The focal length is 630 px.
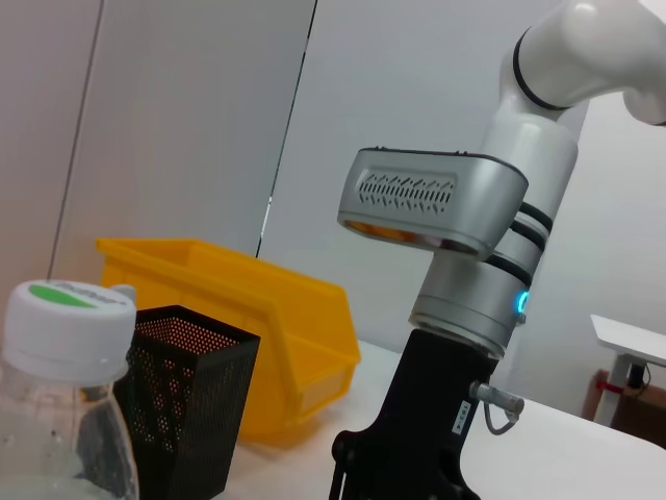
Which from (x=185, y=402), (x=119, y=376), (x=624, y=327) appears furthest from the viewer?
(x=624, y=327)

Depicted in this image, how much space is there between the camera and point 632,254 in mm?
2527

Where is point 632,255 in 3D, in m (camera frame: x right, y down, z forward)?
(1.208, 0.011, 2.527)

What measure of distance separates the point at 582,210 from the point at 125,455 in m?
2.639

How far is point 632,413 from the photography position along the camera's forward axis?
2245mm

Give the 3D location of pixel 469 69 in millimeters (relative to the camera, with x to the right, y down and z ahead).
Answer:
(189, -242, 839)

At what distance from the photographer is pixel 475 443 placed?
2.080 ft

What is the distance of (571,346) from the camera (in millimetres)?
2641

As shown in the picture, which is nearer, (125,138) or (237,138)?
(125,138)

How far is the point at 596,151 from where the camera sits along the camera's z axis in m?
2.535

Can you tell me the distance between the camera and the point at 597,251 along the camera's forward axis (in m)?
2.567

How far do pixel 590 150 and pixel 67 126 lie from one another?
237.9cm

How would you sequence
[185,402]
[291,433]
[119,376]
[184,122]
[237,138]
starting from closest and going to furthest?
[119,376] < [185,402] < [291,433] < [184,122] < [237,138]

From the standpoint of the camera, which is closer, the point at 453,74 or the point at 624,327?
the point at 453,74

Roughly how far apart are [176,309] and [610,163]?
244.5 centimetres

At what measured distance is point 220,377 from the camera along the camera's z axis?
15.06 inches

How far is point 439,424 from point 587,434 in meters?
0.465

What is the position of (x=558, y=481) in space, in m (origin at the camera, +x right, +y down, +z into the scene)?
(0.213, 0.211, 0.588)

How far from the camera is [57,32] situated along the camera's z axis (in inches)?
20.41

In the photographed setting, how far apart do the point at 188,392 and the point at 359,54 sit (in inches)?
25.39

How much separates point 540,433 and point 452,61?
479mm

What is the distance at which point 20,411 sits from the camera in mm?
162

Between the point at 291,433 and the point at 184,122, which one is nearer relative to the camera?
the point at 291,433
